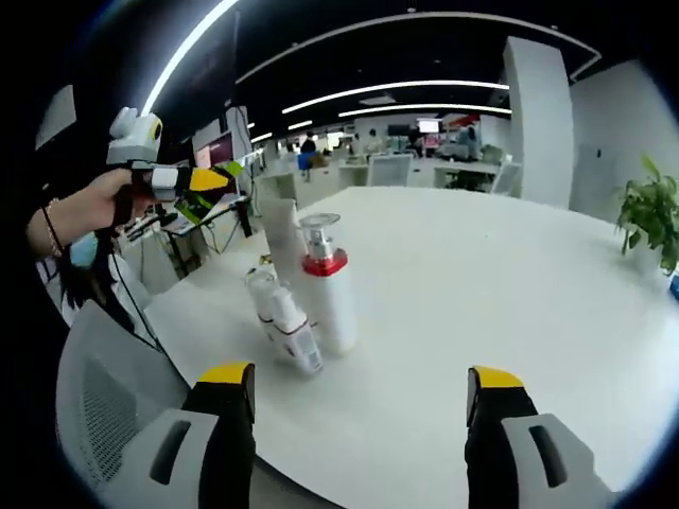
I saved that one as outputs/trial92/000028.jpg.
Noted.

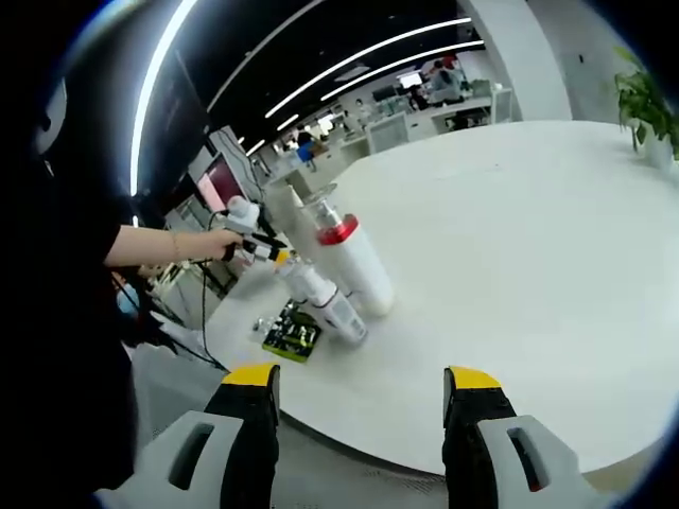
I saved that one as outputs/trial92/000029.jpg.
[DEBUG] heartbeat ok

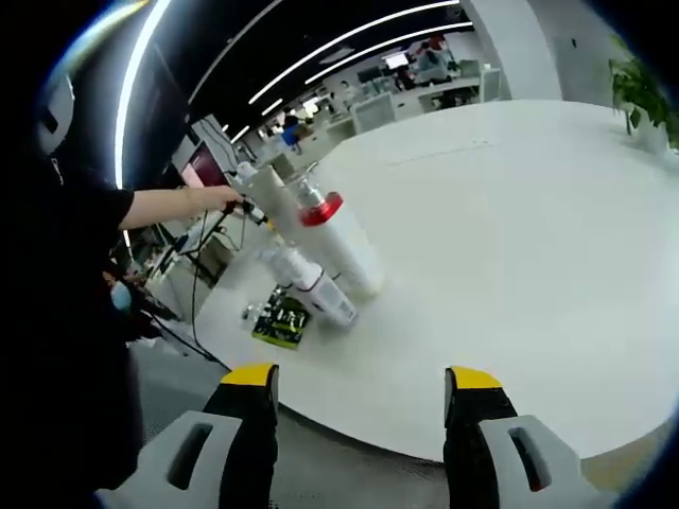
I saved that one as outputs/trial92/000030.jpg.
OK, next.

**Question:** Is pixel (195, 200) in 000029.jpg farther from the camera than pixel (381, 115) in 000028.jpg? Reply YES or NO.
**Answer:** NO.

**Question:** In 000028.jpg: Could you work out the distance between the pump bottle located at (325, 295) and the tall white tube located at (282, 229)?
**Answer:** 0.08 meters.

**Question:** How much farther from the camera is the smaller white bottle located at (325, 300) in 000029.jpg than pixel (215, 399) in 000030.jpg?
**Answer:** 0.15 meters.

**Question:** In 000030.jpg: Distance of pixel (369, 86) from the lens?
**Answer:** 3.99 meters.

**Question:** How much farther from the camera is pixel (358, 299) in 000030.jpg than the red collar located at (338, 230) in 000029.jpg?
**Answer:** 0.07 meters.

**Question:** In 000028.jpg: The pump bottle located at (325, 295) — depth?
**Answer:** 0.21 meters.

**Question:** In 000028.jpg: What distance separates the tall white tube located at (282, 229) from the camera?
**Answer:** 0.21 meters.

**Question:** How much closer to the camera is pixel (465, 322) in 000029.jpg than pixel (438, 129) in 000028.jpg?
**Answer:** 4.02 meters.

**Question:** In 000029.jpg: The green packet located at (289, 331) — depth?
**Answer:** 0.33 meters.

